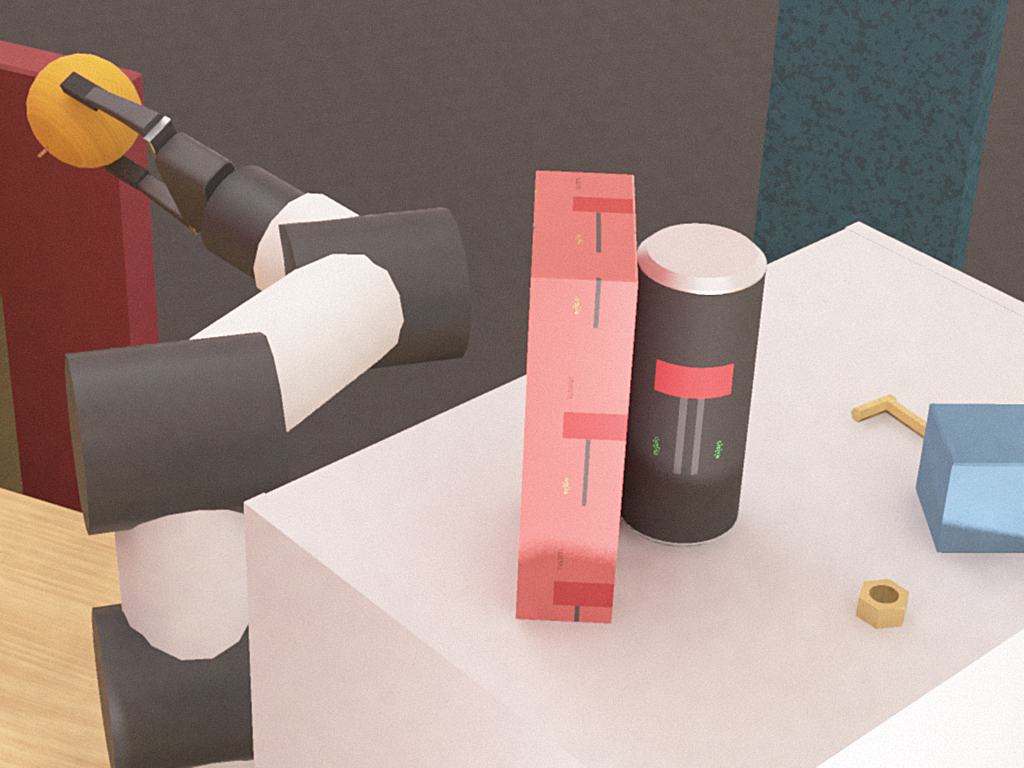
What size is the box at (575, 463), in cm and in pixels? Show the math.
Real size ≈ 18.3 cm
Edge pixels: (568, 621), (589, 173)
Size in pixels = √((589 - 568)² + (621 - 173)²) = 448 px
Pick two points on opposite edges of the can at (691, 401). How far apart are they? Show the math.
Real size ≈ 13.9 cm
Edge pixels: (682, 546), (704, 224)
Size in pixels = √((704 - 682)² + (546 - 224)²) = 323 px
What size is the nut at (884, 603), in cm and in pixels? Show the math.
Real size ≈ 2.0 cm
Edge pixels: (858, 599), (906, 608)
Size in pixels = √((906 - 858)² + (608 - 599)²) = 49 px
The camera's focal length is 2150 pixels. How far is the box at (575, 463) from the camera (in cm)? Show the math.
Depth = focal length × real size / size in pixels = 2150 × 18.3 / 448 = 87.8 cm
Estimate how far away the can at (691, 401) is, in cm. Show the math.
Depth = focal length × real size / size in pixels = 2150 × 13.9 / 323 = 92.5 cm
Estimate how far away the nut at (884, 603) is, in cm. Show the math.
Depth = focal length × real size / size in pixels = 2150 × 2.0 / 49 = 87.8 cm
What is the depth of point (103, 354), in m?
1.184
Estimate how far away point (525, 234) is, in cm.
337.5
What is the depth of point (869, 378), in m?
1.047
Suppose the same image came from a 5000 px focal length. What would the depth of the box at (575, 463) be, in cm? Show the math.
Depth = focal length × real size / size in pixels = 5000 × 18.3 / 448 = 204.2 cm
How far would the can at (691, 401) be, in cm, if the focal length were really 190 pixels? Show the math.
Depth = focal length × real size / size in pixels = 190 × 13.9 / 323 = 8.2 cm
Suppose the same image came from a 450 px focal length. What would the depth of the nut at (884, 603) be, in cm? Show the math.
Depth = focal length × real size / size in pixels = 450 × 2.0 / 49 = 18.4 cm
